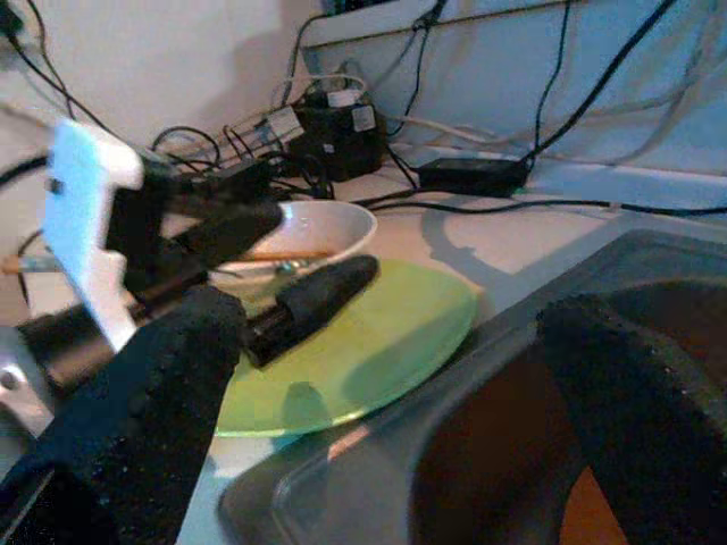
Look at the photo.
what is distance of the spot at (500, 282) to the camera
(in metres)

Looks like 0.369 m.

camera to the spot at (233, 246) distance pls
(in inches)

Estimated at 9.4 in.

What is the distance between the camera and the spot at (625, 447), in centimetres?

Looks like 7.5 cm.

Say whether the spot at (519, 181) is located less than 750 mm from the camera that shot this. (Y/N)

Y

